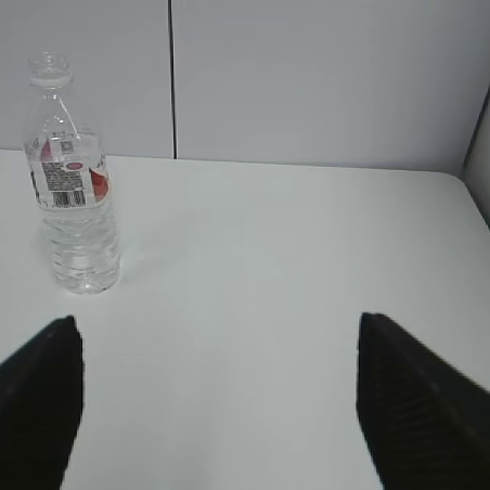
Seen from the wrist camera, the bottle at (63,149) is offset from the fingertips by 11.9 cm to the left.
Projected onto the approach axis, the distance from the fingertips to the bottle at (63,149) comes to 32.7 cm.
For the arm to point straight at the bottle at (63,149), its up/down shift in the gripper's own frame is 3.8 cm down.
